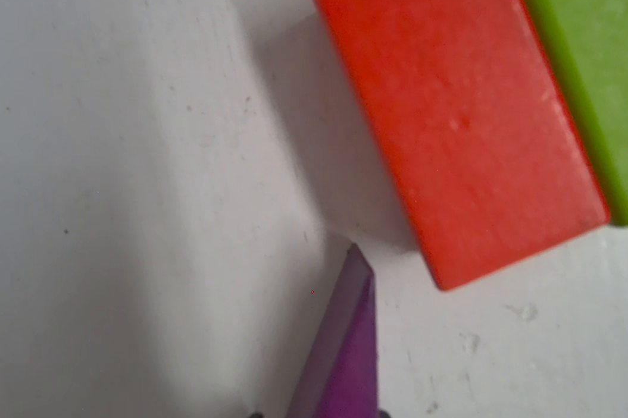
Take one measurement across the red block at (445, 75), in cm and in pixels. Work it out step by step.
Real size ~ 2.8 cm
Opposite edges: (364, 110), (536, 37)
Size in pixels = sqrt((536 - 364)**2 + (110 - 37)**2) = 187 px
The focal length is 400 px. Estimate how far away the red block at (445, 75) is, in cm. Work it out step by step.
Depth = focal length * real size / size in pixels = 400 * 2.8 / 187 = 6.0 cm
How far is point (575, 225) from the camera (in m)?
0.064
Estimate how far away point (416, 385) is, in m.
0.099
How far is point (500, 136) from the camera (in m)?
0.064
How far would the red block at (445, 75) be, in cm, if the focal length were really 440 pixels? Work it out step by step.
Depth = focal length * real size / size in pixels = 440 * 2.8 / 187 = 6.6 cm
